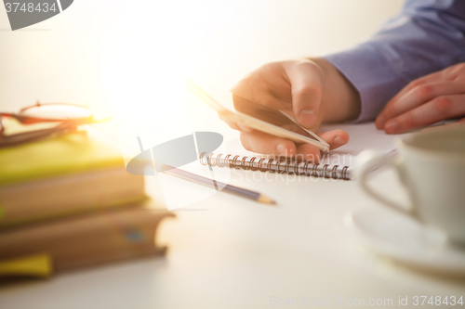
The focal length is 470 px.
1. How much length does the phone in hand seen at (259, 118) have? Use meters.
It's 0.138 m long.
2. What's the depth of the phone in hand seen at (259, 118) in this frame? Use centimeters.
Looks like 40.8 cm.
